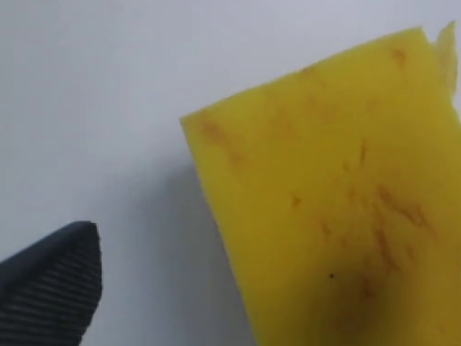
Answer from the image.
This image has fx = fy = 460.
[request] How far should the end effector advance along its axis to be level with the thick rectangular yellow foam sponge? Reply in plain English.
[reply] Around 3.3 centimetres to go.
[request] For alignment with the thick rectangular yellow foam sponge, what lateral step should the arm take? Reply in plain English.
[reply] 2.4 centimetres right, approximately.
